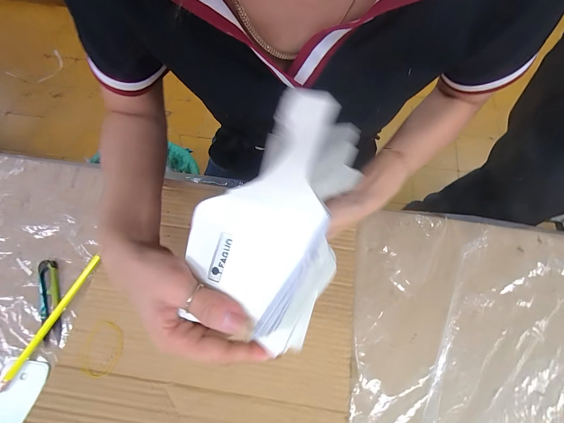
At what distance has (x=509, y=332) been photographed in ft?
0.991

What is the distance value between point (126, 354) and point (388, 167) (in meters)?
0.360

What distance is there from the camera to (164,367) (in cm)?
28.8

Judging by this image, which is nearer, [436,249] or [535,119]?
[436,249]

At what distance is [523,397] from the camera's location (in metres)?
0.281

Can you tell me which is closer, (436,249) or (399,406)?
(399,406)

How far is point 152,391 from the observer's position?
0.281m

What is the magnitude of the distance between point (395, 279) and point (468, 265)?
0.089 m

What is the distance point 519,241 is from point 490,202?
0.758 ft

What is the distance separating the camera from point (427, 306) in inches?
12.13

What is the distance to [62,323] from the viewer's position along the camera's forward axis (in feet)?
1.012

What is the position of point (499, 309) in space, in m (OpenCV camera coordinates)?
(0.252, 0.113, 0.311)

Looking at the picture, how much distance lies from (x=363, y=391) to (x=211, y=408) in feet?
0.515

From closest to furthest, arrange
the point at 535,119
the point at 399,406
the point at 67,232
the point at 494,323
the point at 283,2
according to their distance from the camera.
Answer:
the point at 283,2 < the point at 399,406 < the point at 494,323 < the point at 67,232 < the point at 535,119

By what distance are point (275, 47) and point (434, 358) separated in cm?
34.1

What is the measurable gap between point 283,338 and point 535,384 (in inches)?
11.62

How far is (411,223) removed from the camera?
13.61 inches

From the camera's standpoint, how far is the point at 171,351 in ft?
0.630

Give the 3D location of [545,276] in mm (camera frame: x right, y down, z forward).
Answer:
(313, 77, 319)

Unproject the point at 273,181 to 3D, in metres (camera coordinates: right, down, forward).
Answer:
(-0.006, -0.023, 0.202)

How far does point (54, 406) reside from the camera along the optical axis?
0.877 feet

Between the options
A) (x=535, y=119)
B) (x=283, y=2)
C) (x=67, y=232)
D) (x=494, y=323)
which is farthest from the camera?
(x=535, y=119)
